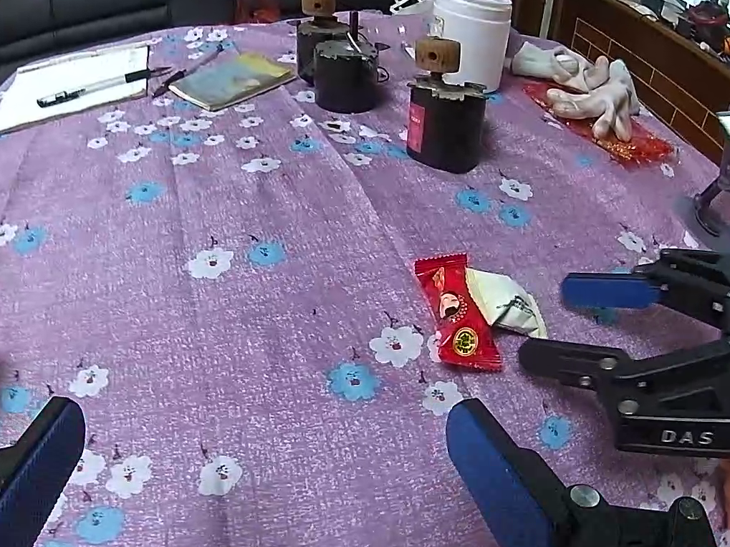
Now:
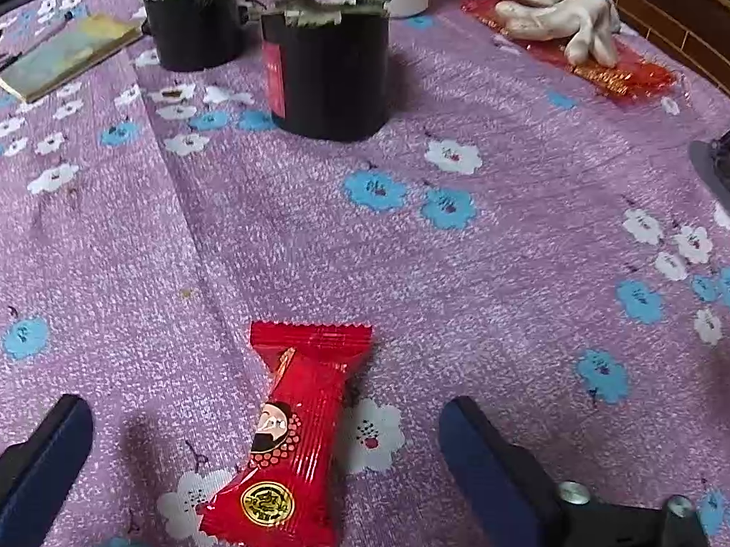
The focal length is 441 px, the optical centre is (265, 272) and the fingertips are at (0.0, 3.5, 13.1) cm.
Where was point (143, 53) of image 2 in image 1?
[300, 92]
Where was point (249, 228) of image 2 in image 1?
[406, 211]
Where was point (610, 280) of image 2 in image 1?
[607, 265]
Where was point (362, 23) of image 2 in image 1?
[472, 102]
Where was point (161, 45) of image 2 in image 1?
[320, 90]
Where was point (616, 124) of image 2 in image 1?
[620, 178]
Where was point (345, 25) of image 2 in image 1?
[464, 102]
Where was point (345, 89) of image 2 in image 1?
[457, 141]
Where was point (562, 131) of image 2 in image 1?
[583, 180]
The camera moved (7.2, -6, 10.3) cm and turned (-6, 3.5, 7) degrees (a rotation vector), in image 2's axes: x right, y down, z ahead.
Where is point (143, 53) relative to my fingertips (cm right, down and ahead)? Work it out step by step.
Match in image 1: (300, 92)
Lens distortion: too large to triangulate
Estimated depth ≈ 27.6 cm
Right of the camera ≈ -8.7 cm
Down from the camera ≈ -15.5 cm
Offset = (right, down, depth) - fingertips = (-8.7, -15.5, 27.6) - (0.0, 3.5, 13.1) = (-8.7, -19.0, 14.5) cm
Between the fingers? no
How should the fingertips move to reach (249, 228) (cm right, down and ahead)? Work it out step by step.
Match in image 1: (406, 211)
Lens distortion: too large to triangulate
Estimated depth ≈ 16.6 cm
Right of the camera = (x - centre x) × depth / focal length = (249 - 265) × 16.6 / 441 = -0.6 cm
Down from the camera = (y - centre y) × depth / focal length = (228 - 272) × 16.6 / 441 = -1.7 cm
Offset = (right, down, depth) - fingertips = (-0.6, -1.7, 16.6) - (0.0, 3.5, 13.1) = (-0.6, -5.2, 3.5) cm
Between the fingers? no
